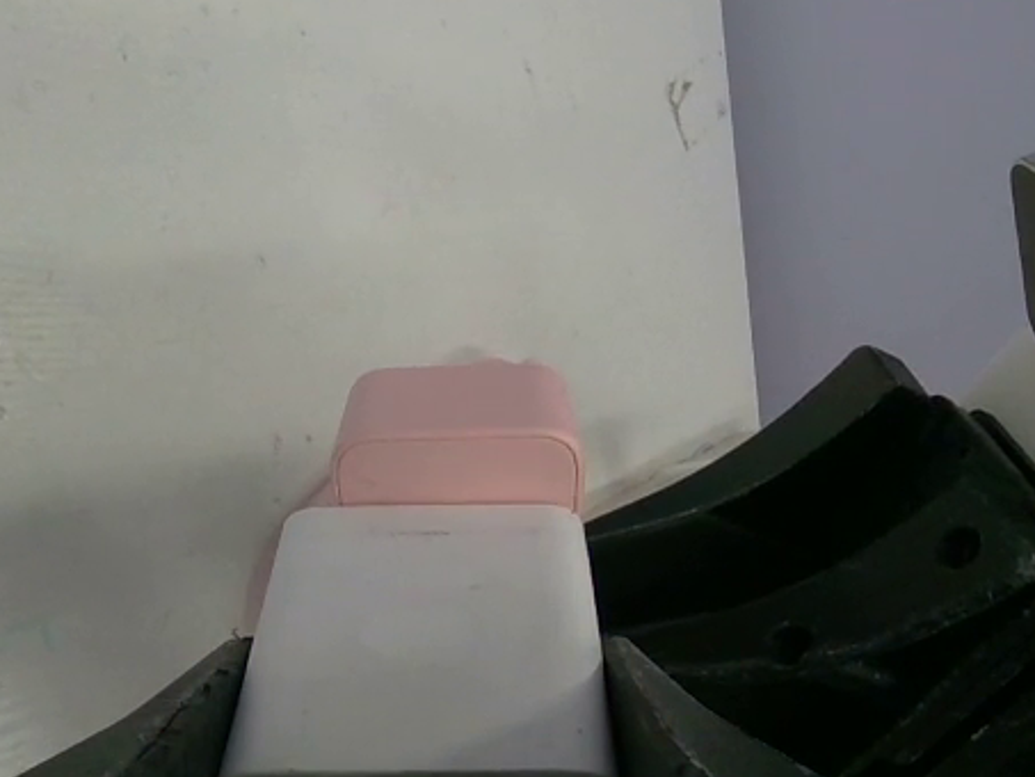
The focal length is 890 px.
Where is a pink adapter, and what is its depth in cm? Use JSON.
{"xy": [483, 433], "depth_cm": 14.9}
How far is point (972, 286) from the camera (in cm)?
62.9
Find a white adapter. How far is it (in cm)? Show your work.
Pixel: (423, 748)
Opposite edges: (241, 700), (604, 700)
Size in pixels = 604 - 241 = 363 px
Actual size: about 4.9 cm
Depth = focal length * actual size / size in pixels = 890 * 4.9 / 363 = 12.0 cm
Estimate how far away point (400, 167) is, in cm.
37.6
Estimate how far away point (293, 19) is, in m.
0.331
